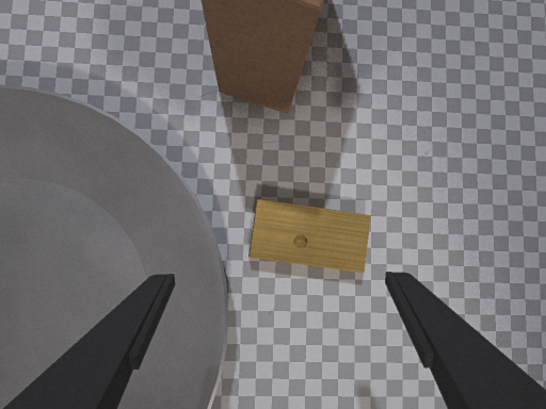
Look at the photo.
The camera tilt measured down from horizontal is 84°.
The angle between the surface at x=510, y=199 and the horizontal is 0°.
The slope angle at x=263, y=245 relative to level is 0°.
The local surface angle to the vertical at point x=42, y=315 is 90°.
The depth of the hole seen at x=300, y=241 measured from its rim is 4 millimetres.
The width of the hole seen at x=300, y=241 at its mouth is 8 millimetres.
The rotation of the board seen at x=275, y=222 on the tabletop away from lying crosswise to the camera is 8°.
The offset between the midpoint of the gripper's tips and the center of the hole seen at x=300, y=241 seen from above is 22 millimetres.
